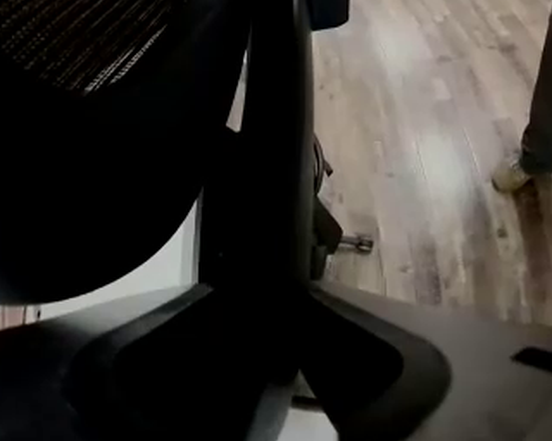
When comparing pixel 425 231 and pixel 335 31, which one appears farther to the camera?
pixel 335 31

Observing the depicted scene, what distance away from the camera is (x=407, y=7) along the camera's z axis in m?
1.034

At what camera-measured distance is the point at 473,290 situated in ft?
2.754

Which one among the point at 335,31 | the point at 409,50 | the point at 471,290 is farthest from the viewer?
the point at 335,31

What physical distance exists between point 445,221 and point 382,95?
0.617 m

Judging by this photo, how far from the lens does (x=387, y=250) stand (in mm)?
990

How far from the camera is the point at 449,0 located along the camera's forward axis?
3.064ft

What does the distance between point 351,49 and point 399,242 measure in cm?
100.0

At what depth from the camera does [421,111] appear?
0.983 metres

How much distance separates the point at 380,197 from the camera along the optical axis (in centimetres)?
102.5

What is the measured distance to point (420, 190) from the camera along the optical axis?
962 mm

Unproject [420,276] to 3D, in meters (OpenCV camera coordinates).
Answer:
(0.526, 0.223, 0.928)

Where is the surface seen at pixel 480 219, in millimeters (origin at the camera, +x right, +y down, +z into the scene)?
(753, 34, 855)

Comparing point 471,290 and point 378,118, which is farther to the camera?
point 378,118

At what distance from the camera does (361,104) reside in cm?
110.4

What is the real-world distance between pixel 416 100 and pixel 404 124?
132mm

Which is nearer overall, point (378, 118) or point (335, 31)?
point (378, 118)

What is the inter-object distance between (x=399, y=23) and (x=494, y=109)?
0.671 m

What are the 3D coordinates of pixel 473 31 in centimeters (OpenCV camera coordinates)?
(99.8, -83.8, 88.3)

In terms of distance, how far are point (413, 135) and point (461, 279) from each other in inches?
23.34

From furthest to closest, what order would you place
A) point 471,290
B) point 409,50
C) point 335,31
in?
point 335,31, point 409,50, point 471,290

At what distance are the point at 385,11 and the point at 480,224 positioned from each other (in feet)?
3.932

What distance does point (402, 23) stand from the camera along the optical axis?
41.12 inches
